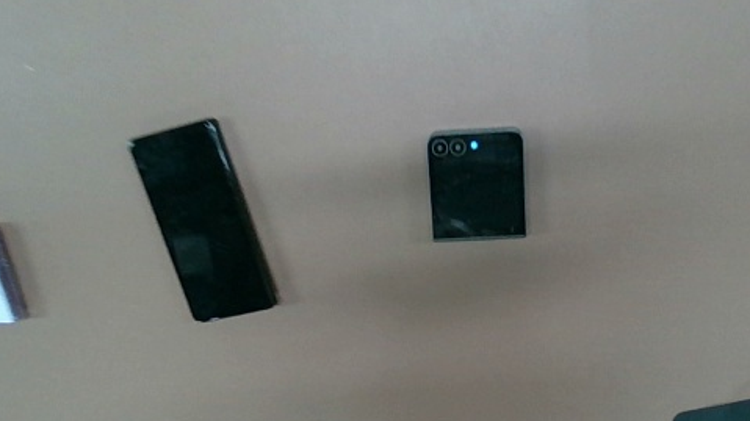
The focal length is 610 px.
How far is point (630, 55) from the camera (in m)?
0.432
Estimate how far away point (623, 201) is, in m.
0.464
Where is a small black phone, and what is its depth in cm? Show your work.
Pixel: (183, 161)
Opposite edges: (171, 129), (236, 314)
Span in pixels = √((236 − 171)² + (314 − 129)²) = 196 px
Actual span ≈ 15.6 cm
Depth = focal length × actual span / span in pixels = 610 × 15.6 / 196 = 48.6 cm
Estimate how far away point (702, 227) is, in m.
0.466
